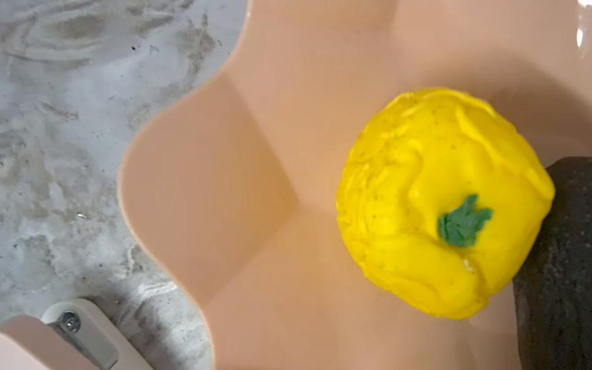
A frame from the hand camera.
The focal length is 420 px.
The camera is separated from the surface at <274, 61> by 15.0 cm.
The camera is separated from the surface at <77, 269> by 22.8 cm.
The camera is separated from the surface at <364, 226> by 11.2 cm.
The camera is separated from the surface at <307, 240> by 16.3 cm.
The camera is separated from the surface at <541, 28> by 14.6 cm.
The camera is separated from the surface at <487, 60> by 15.5 cm.
